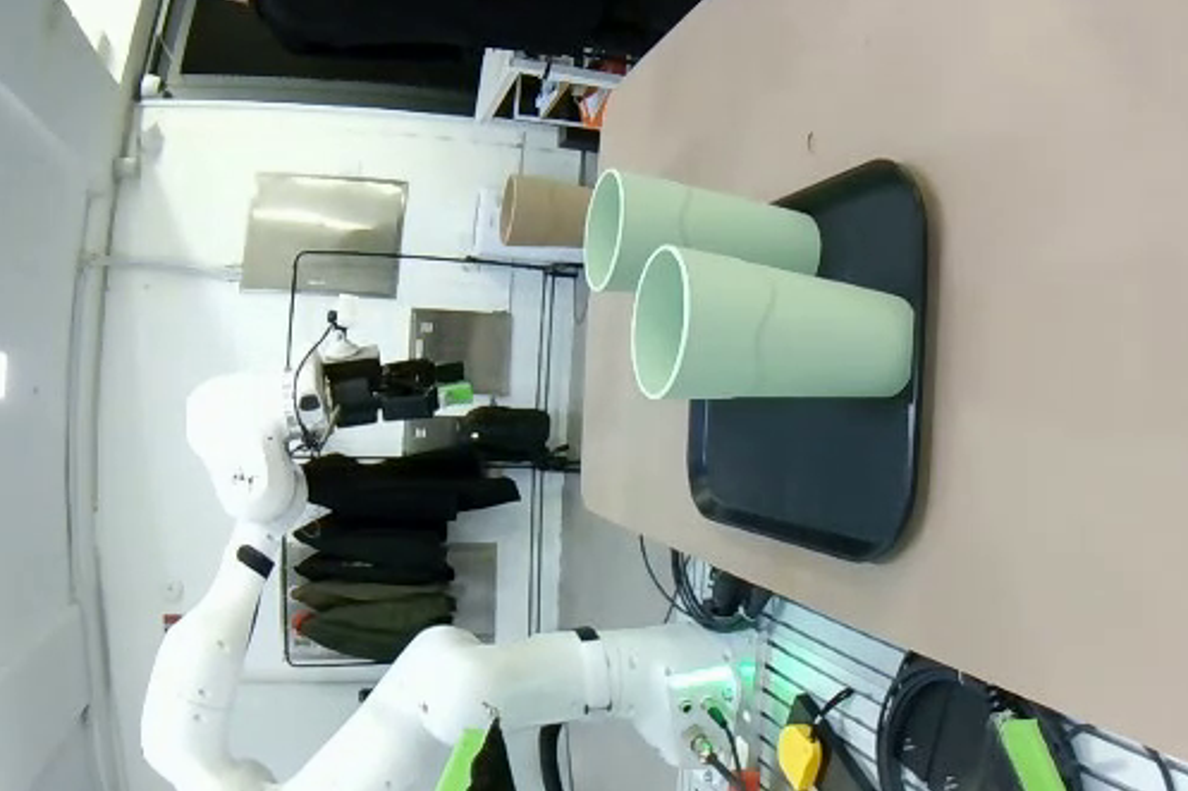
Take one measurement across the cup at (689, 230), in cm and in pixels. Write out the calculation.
Actual span ≈ 17.3 cm
Edge pixels: (584, 230), (818, 230)
Span in pixels = 818 − 584 = 234 px
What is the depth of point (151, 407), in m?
3.54
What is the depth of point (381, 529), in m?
3.87
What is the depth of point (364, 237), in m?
3.86
